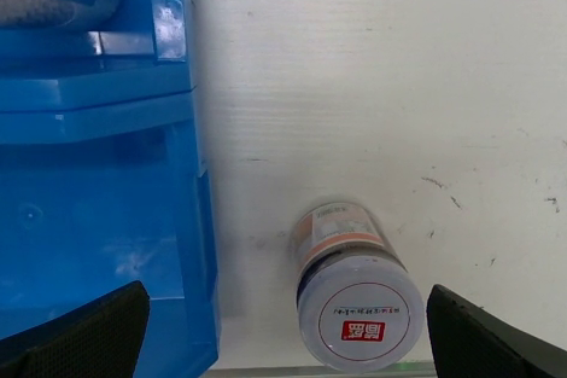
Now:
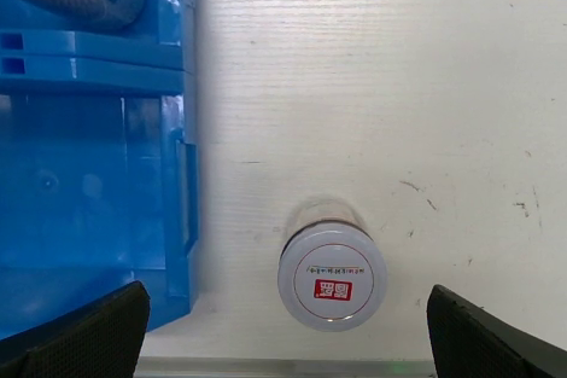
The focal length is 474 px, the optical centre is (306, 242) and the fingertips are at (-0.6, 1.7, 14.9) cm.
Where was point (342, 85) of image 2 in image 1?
[359, 66]
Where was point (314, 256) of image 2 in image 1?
[341, 296]
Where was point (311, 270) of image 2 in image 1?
[338, 311]
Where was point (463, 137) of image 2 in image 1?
[496, 126]
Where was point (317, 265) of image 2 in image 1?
[344, 305]
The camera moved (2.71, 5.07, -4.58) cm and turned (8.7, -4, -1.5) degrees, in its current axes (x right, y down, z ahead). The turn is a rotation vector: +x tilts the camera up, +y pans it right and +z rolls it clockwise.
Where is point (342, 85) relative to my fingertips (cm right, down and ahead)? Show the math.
Same point in image 1: (359, 66)
Lens distortion: small
Corrected for the turn = (359, 66) rotated by (-8.7, 4, 1.5) degrees = (393, 145)
Parallax in y = 145 − 85 = 60 px
Pixels from centre = 145 − 242 = -97 px
Depth = (focal length × move down − pixels from centre × move ahead) ÷ parallax = (474 × 5.07 − (-97) × (-4.58)) ÷ 60 = (2403.18 − 444.26) ÷ 60 = 1958.92 ÷ 60 = 32.6 cm
Right of the camera = (x − centre x) × depth ÷ focal length = (342 − 306) × 32.6 ÷ 474 = 2.5 cm
Down from the camera = (y − centre y) × depth ÷ focal length = (85 − 242) × 32.6 ÷ 474 = -10.8 cm
Offset = (right, down, depth) − fingertips = (2.5, -10.8, 32.6) − (-0.6, 1.7, 14.9) = (3.1, -12.5, 17.7) cm
Would closing now pinch that exact spot? no
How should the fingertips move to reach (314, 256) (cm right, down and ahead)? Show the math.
Same point in image 1: (341, 296)
Lens distortion: small
Corrected for the turn = (341, 296) rotated by (-8.7, 4, 1.5) degrees = (374, 373)
Parallax in y = 373 − 256 = 117 px
Pixels from centre = 373 − 242 = 131 px
Depth = (focal length × move down − pixels from centre × move ahead) ÷ parallax = (474 × 5.07 − 131 × (-4.58)) ÷ 117 = (2403.18 − (-599.98)) ÷ 117 = 3003.16 ÷ 117 = 25.7 cm
Right of the camera = (x − centre x) × depth ÷ focal length = (314 − 306) × 25.7 ÷ 474 = 0.4 cm
Down from the camera = (y − centre y) × depth ÷ focal length = (256 − 242) × 25.7 ÷ 474 = 0.8 cm
Offset = (right, down, depth) − fingertips = (0.4, 0.8, 25.7) − (-0.6, 1.7, 14.9) = (1.0, -0.9, 10.8) cm
Would closing now pinch that exact spot? no
